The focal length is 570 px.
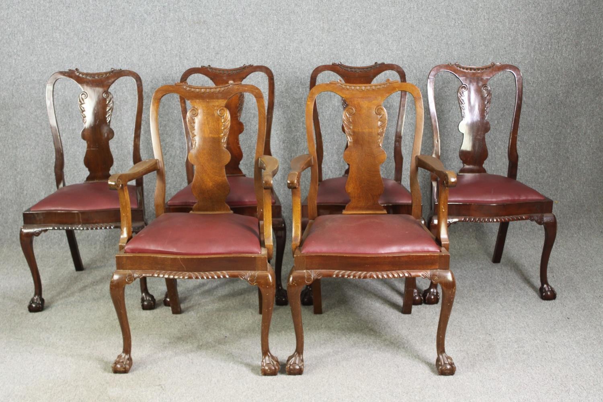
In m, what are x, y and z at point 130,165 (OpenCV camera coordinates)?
(-1.04, -0.22, 3.46)

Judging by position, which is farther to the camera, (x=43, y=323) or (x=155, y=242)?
(x=43, y=323)

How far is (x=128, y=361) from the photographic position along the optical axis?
7.06ft

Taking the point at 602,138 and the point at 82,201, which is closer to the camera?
the point at 82,201

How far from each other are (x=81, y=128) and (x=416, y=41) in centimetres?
204

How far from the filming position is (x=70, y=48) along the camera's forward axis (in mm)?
3283

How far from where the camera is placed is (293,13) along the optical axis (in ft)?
10.6

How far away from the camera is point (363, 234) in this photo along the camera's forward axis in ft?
6.72

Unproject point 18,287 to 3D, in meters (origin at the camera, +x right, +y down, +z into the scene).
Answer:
(-1.48, 0.45, 2.95)

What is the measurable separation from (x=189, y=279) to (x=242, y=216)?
0.90 meters

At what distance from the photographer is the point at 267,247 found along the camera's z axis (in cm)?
210

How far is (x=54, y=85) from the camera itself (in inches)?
132

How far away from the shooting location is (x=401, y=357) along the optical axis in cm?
221

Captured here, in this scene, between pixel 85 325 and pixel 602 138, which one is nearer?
pixel 85 325

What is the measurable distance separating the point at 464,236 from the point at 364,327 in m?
1.35

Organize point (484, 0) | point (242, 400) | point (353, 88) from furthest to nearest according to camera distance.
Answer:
point (484, 0), point (353, 88), point (242, 400)

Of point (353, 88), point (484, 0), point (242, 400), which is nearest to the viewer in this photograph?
point (242, 400)

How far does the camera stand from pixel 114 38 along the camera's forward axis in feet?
10.7

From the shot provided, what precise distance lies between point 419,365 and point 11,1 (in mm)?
2962

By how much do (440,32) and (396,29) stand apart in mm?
254

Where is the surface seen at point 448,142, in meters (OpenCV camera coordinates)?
(0.89, -0.35, 3.41)

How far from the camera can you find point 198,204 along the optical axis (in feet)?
7.99

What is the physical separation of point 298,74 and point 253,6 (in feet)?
1.50
